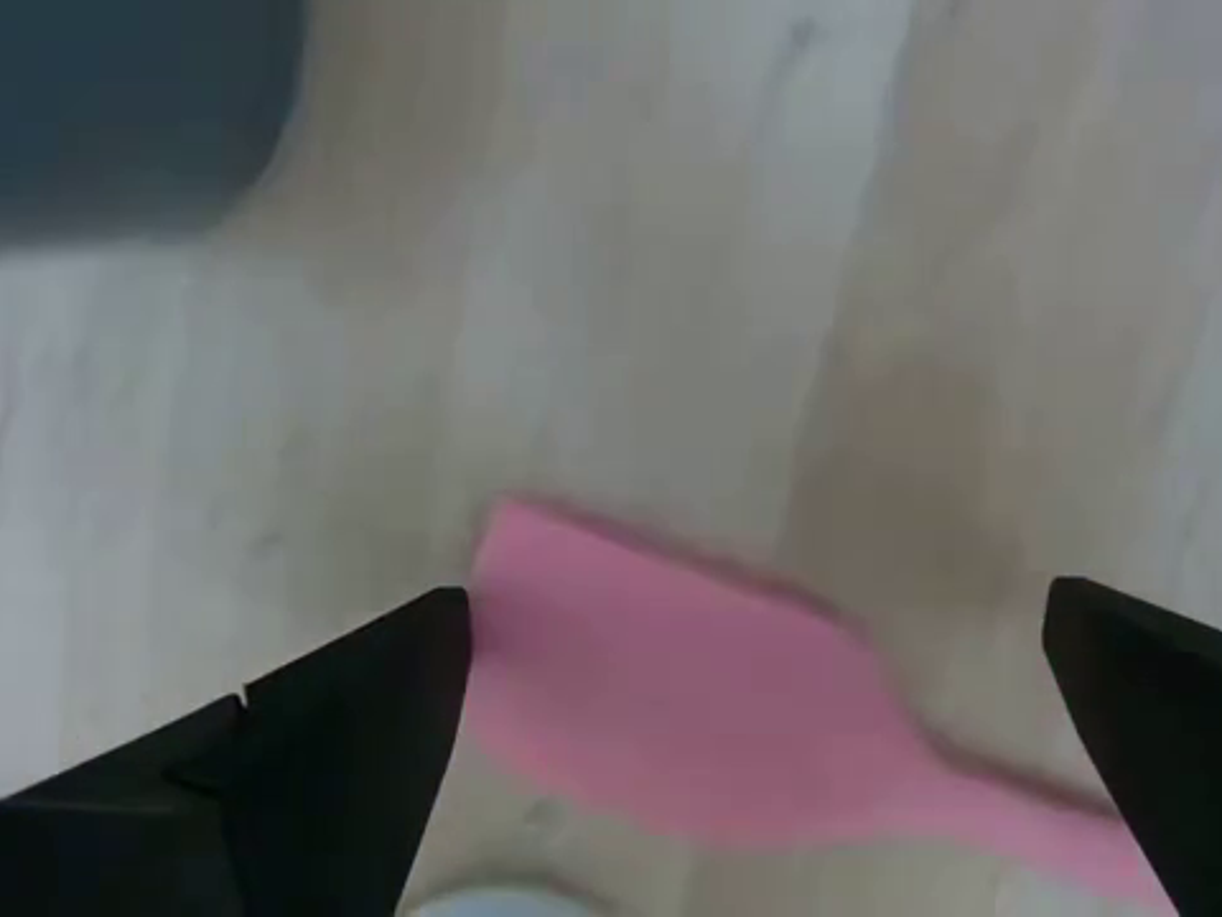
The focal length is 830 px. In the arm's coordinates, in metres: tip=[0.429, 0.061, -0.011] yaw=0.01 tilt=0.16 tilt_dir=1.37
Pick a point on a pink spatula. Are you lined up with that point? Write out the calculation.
Pink spatula: at (678, 699)
Where the gripper would land: (752, 610)
Offset right in the image ≈ -0.010 m
Offset up in the image ≈ -0.009 m
Image right, in the arm's axes = (cos(yaw), sin(yaw)) = (cos(0.01), sin(0.01)) = (1.000, 0.010)
Image up, in the arm's axes = (-sin(yaw), cos(yaw)) = (-0.010, 1.000)
Move = offset right * image right + offset up * image up = -0.010 * (1.000, 0.010) + (-0.009) * (-0.010, 1.000) = (-0.010, -0.009) m
Goal = tip + move = (0.429, 0.061) + (-0.010, -0.009) = (0.419, 0.052) m
Distance to move = sqrt((-0.010)^2 + (-0.009)^2) = 0.013 m
Lined up (within 0.02 m)? 0.013 < 0.02, so yes
